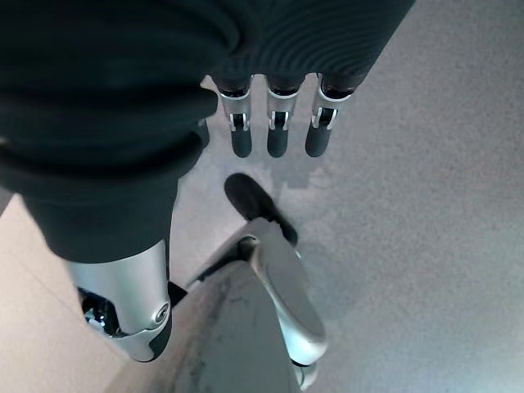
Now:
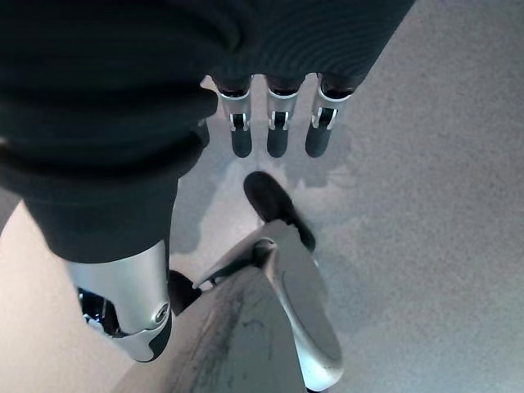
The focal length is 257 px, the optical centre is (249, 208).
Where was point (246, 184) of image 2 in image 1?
[227, 186]
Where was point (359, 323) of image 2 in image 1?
[345, 310]
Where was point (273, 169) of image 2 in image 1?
[252, 171]
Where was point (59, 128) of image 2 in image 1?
on the gripper
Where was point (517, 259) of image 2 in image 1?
[482, 233]
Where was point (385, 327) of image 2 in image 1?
[369, 310]
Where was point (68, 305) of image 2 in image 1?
[54, 326]
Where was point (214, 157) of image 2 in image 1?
hidden
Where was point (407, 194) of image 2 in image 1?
[377, 183]
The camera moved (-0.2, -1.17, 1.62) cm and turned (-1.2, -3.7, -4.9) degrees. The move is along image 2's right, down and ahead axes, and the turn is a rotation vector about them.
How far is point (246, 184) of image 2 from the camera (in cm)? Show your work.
Match in image 1: (227, 186)
Lens distortion: small
Without the rotation = (227, 186) rotated by (1.2, 3.7, 4.9) degrees = (246, 180)
Shift in y = 180 − 184 = -4 px, too small to triangulate
Depth by eye ≈ 53.1 cm
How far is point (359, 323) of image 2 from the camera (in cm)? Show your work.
Match in image 1: (345, 310)
Lens distortion: small
Without the rotation = (345, 310) rotated by (1.2, 3.7, 4.9) degrees = (354, 315)
Shift in y = 315 − 323 = -8 px, too small to triangulate
Depth by eye ≈ 52.3 cm
